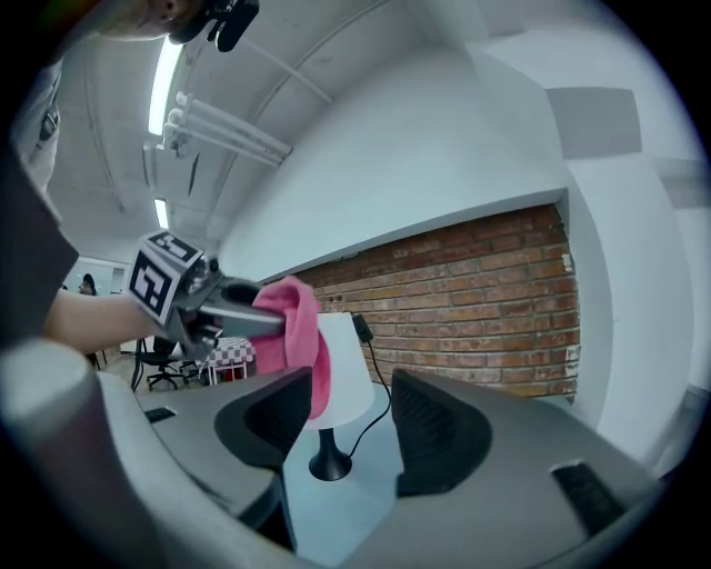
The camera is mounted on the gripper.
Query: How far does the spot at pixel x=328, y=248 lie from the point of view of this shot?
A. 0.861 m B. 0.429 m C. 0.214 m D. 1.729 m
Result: A
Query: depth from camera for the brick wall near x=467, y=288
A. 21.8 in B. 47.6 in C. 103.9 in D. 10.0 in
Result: A
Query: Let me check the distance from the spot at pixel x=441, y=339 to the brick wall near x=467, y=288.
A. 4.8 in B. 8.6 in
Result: B
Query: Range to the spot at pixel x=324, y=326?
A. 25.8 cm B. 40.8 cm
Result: A
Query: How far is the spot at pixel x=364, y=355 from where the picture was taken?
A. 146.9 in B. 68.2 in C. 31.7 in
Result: C
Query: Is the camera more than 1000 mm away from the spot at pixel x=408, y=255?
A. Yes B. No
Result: B
